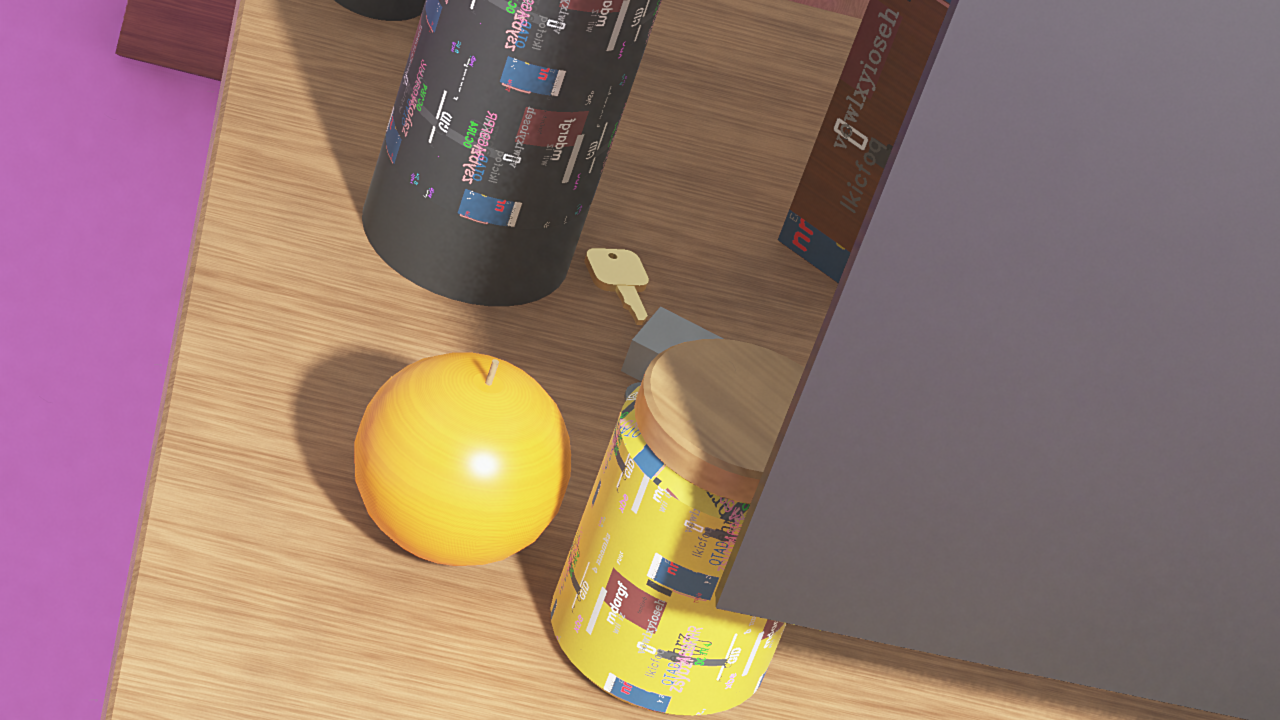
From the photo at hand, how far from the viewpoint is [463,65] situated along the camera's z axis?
1.519m

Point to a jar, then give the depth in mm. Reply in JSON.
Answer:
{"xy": [676, 533], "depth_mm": 1363}

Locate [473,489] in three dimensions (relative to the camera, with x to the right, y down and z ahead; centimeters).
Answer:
(-5.9, 4.6, 140.1)

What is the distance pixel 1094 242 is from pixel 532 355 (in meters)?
0.375

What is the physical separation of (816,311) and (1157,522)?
1.162 ft

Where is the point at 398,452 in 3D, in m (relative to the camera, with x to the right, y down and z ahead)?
(-0.086, 0.033, 1.406)

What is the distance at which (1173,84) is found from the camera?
120.3 cm

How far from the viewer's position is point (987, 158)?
1219mm

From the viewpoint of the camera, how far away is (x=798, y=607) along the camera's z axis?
1331mm

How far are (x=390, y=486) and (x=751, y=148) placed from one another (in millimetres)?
371

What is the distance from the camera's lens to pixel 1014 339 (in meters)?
1.262

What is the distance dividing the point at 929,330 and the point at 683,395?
137mm

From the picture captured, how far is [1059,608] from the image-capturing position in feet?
4.374

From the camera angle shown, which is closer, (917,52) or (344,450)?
(344,450)

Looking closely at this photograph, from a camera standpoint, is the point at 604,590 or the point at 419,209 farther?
the point at 419,209

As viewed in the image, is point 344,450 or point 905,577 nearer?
point 905,577

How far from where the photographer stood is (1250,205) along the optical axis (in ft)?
4.040

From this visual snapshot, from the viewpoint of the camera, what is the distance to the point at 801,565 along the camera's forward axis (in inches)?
51.96
